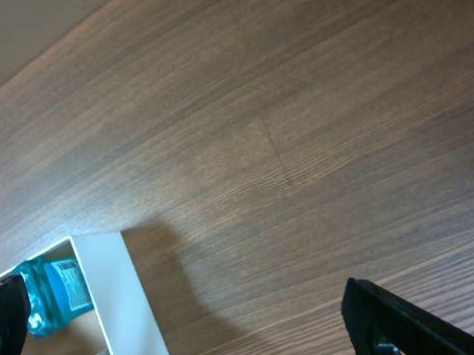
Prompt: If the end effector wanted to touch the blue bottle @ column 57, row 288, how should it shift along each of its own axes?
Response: 5.7 inches left / 7.2 inches down / 7.4 inches forward.

